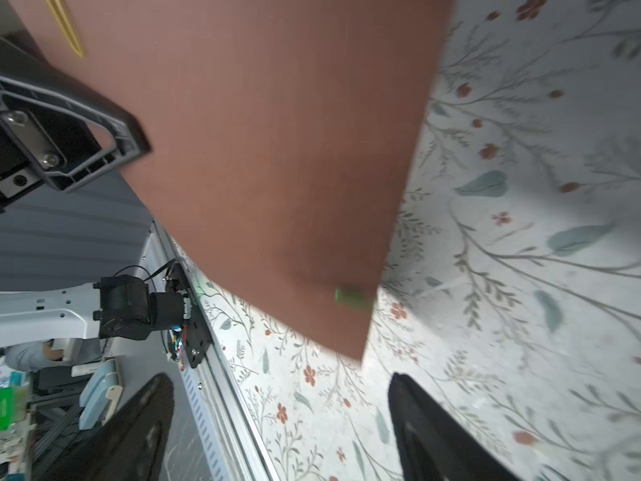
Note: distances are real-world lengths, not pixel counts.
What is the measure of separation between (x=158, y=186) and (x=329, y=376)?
9.35 inches

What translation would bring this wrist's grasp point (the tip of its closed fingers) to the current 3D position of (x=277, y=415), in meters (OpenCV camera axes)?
(-0.040, 0.144, 0.224)

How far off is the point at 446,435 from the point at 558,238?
17.7 cm

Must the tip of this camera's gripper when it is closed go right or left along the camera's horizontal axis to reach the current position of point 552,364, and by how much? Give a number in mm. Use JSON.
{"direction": "right", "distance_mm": 154}

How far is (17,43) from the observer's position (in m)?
0.097

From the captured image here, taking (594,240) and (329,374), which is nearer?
(594,240)

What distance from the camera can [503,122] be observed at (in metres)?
0.221

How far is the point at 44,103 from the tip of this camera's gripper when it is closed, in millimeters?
150

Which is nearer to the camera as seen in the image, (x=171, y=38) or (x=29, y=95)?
(x=171, y=38)

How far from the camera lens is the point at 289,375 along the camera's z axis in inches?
12.40

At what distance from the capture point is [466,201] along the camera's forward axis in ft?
0.751

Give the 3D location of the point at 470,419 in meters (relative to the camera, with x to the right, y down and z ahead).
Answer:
(0.104, 0.119, 0.210)

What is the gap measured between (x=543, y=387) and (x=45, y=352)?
1701mm

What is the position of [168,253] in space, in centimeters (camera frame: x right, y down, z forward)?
(-34.8, 2.8, 57.2)

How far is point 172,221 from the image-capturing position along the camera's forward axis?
15.5 centimetres

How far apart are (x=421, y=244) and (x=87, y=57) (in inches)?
9.54

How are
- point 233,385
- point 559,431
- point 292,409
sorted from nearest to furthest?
point 559,431
point 292,409
point 233,385

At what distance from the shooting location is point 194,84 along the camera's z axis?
3.26 inches

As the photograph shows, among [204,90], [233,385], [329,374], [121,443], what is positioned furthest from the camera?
[233,385]

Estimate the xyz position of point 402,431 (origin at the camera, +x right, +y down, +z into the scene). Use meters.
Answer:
(0.026, 0.058, 0.093)

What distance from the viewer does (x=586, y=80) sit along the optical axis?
0.197 m

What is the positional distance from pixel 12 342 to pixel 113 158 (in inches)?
15.03

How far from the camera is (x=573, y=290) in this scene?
189 millimetres

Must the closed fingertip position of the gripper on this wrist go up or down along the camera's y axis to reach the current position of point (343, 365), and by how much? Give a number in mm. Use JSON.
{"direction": "down", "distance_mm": 67}

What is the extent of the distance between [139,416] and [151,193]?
11.1 centimetres

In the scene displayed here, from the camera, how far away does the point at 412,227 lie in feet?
0.825

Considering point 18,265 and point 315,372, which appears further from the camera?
point 18,265
